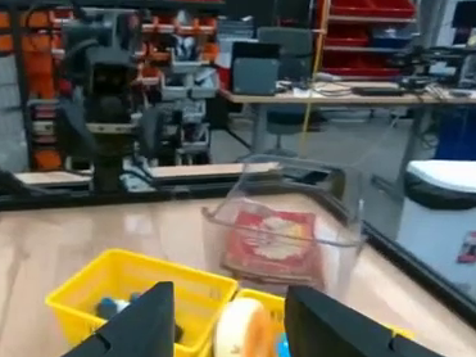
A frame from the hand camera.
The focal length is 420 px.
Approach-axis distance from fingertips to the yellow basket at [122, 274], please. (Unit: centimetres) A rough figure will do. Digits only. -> 32
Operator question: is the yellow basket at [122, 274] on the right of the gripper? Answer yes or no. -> No.
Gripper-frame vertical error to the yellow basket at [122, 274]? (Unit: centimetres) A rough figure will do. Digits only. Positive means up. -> -16
